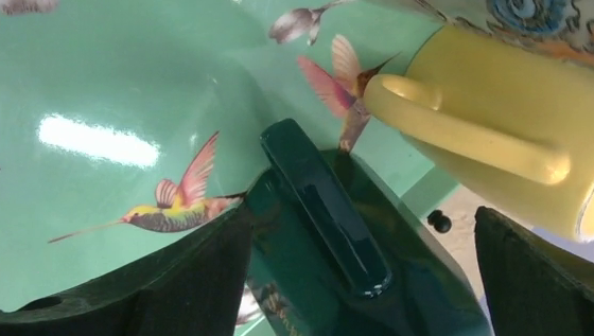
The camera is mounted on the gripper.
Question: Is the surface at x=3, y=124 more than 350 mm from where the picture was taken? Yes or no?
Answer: no

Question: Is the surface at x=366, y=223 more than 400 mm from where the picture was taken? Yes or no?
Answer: no

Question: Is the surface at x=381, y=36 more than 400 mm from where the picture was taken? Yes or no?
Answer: no

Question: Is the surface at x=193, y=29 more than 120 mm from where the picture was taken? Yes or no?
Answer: yes

